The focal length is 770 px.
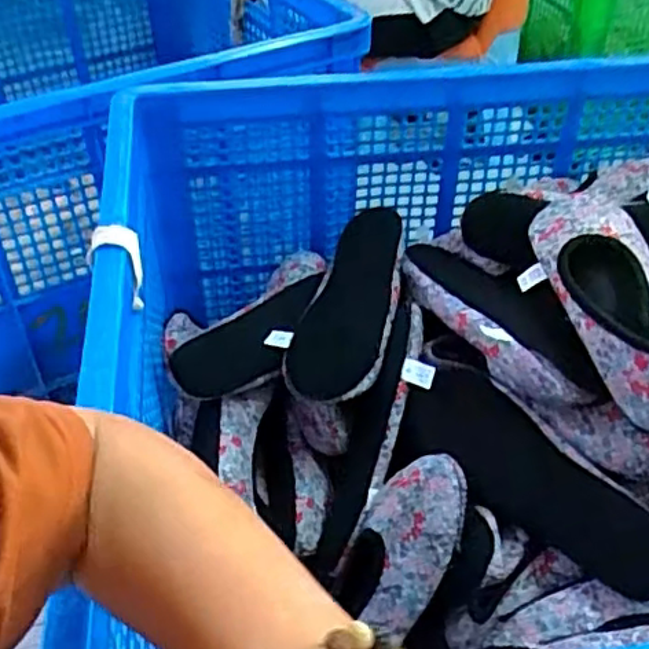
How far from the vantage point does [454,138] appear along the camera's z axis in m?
0.88

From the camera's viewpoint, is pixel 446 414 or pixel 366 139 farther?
pixel 366 139

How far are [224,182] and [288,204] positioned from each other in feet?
0.26

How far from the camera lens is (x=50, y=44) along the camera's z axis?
1.42 m

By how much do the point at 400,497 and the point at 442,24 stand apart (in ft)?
3.56

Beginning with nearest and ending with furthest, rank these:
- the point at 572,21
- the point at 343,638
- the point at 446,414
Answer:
the point at 343,638
the point at 446,414
the point at 572,21

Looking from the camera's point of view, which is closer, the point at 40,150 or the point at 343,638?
the point at 343,638

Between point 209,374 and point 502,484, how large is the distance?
0.976 ft

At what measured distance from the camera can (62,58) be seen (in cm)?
143.0

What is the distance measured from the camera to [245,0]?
1174mm

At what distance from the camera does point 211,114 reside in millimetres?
823

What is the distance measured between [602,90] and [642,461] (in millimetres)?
442

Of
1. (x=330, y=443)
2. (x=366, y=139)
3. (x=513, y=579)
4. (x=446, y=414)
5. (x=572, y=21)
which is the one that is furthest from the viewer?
(x=572, y=21)

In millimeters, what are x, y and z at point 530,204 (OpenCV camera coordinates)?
(204, -119, 770)

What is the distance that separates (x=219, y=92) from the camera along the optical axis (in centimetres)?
80.3

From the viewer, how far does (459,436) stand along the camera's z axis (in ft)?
2.30

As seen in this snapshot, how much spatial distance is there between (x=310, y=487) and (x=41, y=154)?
46.1 cm

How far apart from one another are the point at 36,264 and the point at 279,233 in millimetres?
291

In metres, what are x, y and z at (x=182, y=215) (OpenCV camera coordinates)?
(-0.167, -0.128, 0.908)

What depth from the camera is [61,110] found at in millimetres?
814

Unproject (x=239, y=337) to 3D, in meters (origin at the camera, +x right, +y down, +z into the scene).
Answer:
(-0.085, 0.013, 0.778)

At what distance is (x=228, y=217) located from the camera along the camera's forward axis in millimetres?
919

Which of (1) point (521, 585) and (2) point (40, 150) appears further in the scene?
(2) point (40, 150)
